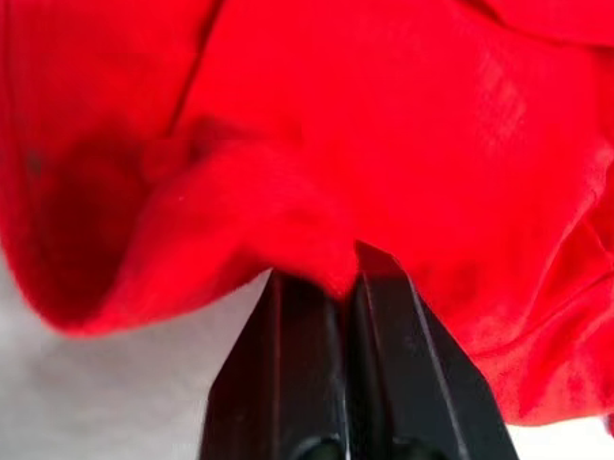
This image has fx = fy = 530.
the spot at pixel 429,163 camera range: 11.7cm.
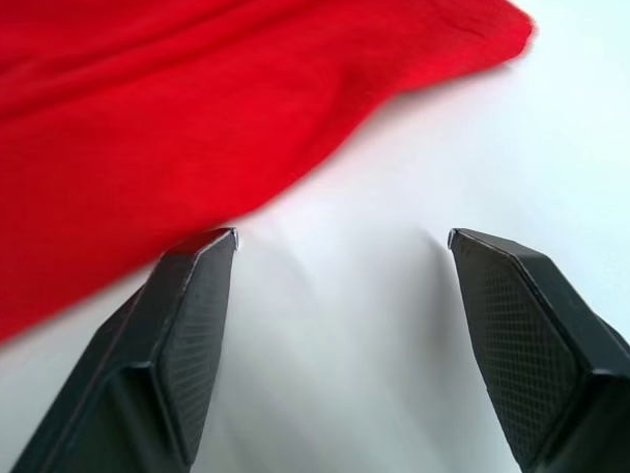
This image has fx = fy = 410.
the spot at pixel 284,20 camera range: 11.7cm.
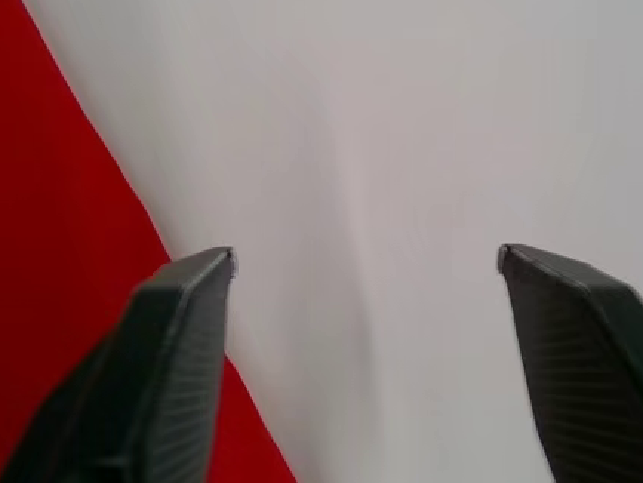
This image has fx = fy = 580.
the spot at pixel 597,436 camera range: 6.8cm.
